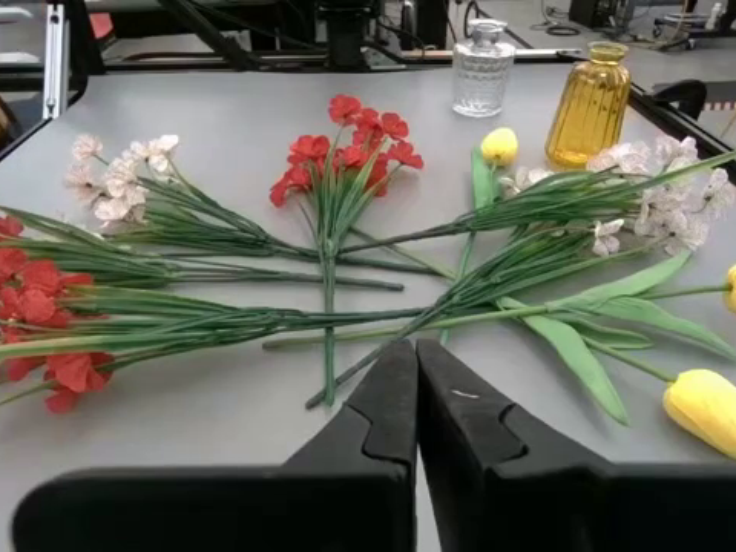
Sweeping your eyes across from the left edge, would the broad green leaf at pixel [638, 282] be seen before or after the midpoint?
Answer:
After.
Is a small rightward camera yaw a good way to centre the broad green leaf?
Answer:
Yes.
